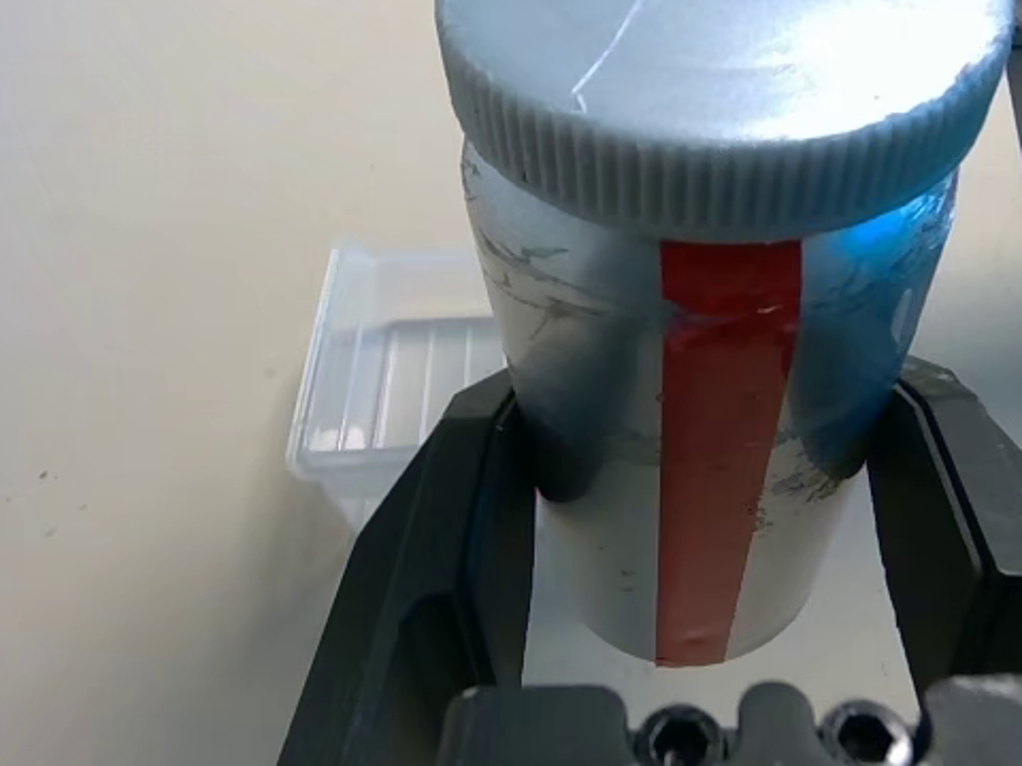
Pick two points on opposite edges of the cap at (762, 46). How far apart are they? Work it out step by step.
Physical span: about 4.7 cm
Edges: (441, 46), (1008, 46)
Span in the image = 1008 - 441 = 567 px
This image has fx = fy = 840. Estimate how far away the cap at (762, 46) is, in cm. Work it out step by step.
Distance = focal length * physical span / span in the image = 840 * 4.7 / 567 = 7.0 cm
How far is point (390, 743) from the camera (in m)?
0.070
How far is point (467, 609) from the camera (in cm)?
8.1
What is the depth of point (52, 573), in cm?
23.9
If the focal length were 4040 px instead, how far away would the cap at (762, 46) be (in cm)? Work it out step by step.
Distance = focal length * physical span / span in the image = 4040 * 4.7 / 567 = 33.5 cm
